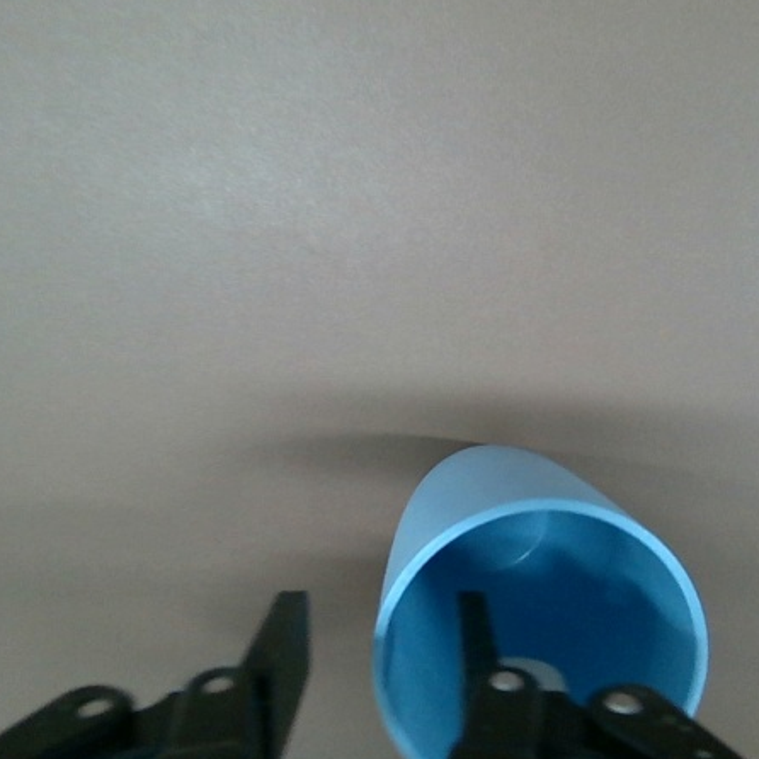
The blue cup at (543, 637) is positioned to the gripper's right.
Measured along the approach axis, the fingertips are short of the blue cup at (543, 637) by 4.6 centimetres.
